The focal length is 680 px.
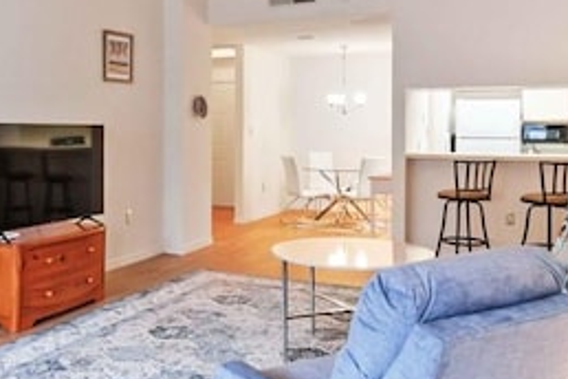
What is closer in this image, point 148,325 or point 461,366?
point 461,366

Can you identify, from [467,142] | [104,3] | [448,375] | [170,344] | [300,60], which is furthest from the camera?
[300,60]

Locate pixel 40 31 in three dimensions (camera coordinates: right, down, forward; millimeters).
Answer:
(-1825, -1176, 4803)

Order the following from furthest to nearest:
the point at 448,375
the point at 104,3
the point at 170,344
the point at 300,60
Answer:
the point at 300,60 > the point at 104,3 > the point at 170,344 > the point at 448,375

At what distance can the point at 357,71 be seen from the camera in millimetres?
10201

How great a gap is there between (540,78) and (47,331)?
4.35 metres

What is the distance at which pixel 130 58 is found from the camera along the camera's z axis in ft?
19.4

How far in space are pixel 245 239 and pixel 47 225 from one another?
3.25 m

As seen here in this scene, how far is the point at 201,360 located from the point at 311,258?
798 mm

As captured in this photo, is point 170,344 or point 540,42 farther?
point 540,42

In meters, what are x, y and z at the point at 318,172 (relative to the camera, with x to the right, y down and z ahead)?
(0.43, -0.25, 9.76)

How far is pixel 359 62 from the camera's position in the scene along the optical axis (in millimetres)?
10157

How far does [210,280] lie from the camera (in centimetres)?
541

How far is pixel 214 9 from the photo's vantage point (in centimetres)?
675

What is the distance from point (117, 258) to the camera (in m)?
5.87

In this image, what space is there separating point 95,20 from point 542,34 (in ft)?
12.1

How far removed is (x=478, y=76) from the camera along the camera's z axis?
19.8ft

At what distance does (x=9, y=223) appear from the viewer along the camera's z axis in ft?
13.4

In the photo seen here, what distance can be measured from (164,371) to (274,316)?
116cm

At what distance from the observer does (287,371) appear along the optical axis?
2.34 meters

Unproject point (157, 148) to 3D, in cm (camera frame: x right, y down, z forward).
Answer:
(-124, -40, 642)

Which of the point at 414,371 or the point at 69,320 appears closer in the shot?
the point at 414,371

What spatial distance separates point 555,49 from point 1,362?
15.8ft
